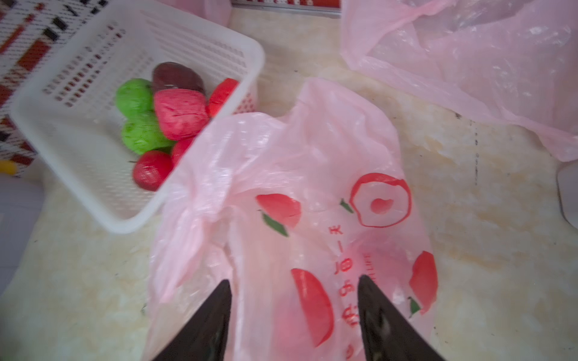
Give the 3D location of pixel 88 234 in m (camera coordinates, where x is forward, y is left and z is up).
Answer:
(0.332, 0.330, -0.084)

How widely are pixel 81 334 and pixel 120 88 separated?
34.1 cm

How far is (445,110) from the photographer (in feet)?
0.965

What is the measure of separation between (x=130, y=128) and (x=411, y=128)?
41.2 cm

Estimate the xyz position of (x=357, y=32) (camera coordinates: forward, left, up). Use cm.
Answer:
(26.9, -9.1, 18.2)

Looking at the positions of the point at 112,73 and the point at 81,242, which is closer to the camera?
the point at 81,242

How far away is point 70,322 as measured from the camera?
0.289 metres

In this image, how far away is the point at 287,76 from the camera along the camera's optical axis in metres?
0.368

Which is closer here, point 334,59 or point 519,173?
point 519,173

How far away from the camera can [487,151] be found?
0.266 metres

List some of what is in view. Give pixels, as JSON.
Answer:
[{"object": "pink plastic bag", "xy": [297, 175]}]

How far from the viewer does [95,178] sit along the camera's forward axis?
25.6 cm

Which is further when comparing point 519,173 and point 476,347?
point 519,173

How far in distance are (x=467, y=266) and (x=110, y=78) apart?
0.634 metres

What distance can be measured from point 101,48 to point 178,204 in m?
0.389

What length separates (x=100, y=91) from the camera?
384 millimetres

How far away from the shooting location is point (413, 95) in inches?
12.09

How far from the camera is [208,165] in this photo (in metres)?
0.182
